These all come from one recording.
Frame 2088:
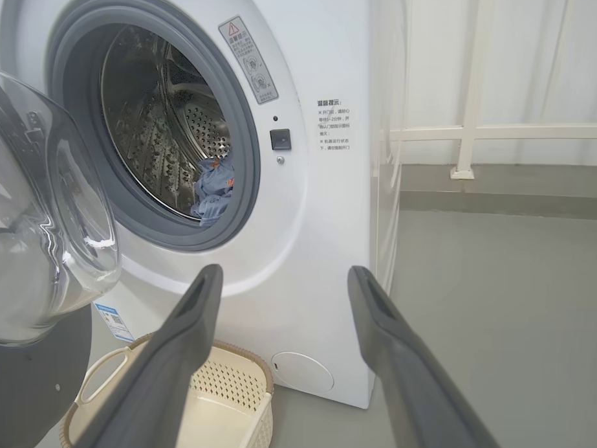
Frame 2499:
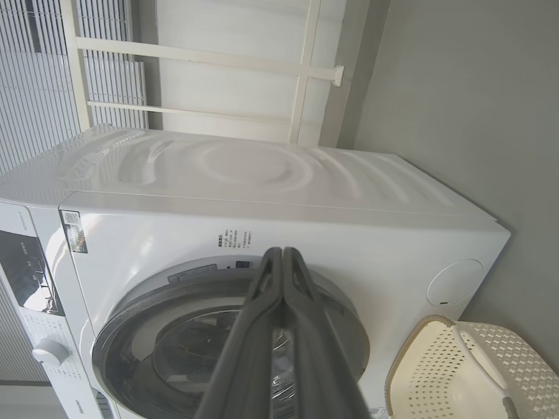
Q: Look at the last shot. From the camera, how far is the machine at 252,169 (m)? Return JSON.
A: {"estimate_m": 0.528}
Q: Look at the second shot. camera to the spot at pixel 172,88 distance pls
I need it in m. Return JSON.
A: {"estimate_m": 1.008}
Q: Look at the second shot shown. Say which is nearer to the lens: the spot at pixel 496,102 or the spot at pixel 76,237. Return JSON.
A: {"estimate": "spot at pixel 76,237"}
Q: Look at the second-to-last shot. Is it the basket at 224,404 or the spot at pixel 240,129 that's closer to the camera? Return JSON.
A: {"estimate": "spot at pixel 240,129"}
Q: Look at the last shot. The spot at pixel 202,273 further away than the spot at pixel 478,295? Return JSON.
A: {"estimate": false}
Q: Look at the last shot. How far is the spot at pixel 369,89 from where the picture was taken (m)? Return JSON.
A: {"estimate_m": 0.970}
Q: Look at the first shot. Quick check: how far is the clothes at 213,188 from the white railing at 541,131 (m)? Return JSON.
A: {"estimate_m": 0.919}
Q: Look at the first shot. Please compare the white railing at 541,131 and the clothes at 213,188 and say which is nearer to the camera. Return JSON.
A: {"estimate": "clothes"}
